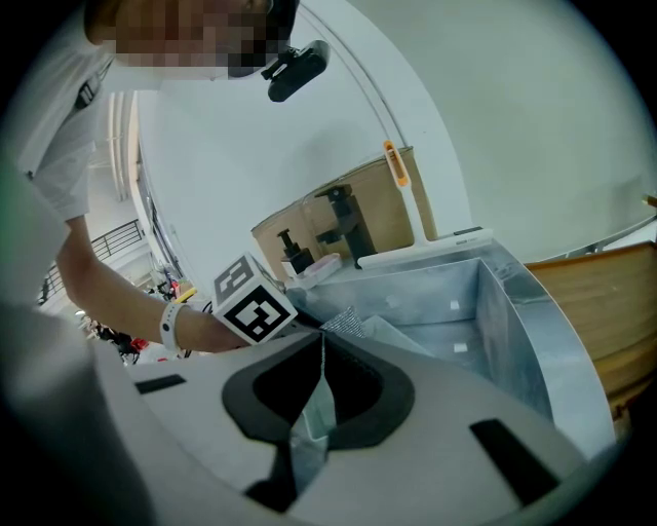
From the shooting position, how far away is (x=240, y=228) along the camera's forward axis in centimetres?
64.8

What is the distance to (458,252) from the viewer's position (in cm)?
21.1

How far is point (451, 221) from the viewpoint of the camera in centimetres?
28.7

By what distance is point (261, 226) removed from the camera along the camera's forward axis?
1.839ft

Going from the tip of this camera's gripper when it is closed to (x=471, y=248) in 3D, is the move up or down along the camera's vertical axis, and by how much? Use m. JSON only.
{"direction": "up", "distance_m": 0.072}

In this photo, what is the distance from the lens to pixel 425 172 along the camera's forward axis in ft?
0.881

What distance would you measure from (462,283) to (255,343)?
1.008 feet

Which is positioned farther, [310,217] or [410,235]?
[310,217]

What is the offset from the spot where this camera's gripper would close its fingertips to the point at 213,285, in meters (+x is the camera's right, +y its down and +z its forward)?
(-0.133, -0.022, 0.056)

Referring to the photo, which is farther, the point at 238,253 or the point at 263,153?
the point at 238,253

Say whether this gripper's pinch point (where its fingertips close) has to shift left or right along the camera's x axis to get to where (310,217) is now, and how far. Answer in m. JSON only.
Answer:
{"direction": "left", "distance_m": 0.045}

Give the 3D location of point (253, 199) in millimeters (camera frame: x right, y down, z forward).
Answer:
(-288, -229, 537)

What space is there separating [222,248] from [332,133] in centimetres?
83.4

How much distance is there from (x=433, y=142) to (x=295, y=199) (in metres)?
0.391

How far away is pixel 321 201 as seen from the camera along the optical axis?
0.399 m

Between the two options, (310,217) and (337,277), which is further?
(310,217)

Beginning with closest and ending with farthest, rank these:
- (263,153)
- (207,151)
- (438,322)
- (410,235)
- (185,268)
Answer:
(438,322)
(410,235)
(263,153)
(207,151)
(185,268)

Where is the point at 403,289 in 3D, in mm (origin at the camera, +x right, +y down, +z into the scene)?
(134, 52, 257)

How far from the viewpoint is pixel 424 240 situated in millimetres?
232

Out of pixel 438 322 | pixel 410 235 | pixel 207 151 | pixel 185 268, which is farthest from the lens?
pixel 185 268

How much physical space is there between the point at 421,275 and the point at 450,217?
0.175 metres

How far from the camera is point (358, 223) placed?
0.946ft

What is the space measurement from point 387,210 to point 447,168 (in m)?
0.157

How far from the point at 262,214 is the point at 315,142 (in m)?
0.321

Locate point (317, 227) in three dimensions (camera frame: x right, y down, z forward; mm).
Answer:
(-31, -93, 441)

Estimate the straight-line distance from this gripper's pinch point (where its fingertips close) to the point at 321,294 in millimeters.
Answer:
247

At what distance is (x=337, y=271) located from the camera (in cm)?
36.2
